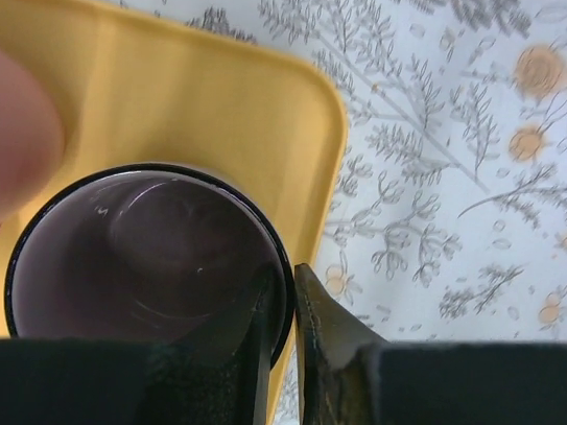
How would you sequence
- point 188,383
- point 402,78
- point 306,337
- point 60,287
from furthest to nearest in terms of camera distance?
point 402,78 → point 60,287 → point 306,337 → point 188,383

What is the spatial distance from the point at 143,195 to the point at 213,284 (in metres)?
0.05

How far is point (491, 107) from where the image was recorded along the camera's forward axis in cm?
22.2

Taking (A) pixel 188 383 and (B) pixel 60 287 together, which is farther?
(B) pixel 60 287

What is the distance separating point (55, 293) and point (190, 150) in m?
0.09

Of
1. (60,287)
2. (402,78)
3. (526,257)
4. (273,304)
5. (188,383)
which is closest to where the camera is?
(188,383)

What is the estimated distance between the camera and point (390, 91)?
0.21m

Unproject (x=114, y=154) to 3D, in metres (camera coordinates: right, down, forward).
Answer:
(-0.083, -0.028, 0.200)

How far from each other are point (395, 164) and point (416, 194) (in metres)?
0.02

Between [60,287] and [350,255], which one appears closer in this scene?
[60,287]

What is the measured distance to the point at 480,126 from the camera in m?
0.22

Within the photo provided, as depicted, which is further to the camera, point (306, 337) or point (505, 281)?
point (505, 281)

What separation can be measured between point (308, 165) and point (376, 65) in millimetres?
62

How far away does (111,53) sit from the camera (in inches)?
7.59

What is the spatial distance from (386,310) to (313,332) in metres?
0.16

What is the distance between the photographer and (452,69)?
0.710ft

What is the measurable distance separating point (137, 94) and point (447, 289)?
198 mm

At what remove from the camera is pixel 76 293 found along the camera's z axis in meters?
0.16

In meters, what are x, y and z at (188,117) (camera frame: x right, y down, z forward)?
(-0.047, -0.046, 0.202)

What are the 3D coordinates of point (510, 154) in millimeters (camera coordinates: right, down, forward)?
(127, -33, 228)

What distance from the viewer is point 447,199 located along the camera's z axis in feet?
0.75

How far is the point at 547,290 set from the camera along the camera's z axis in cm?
24.4

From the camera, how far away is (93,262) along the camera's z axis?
0.17 m
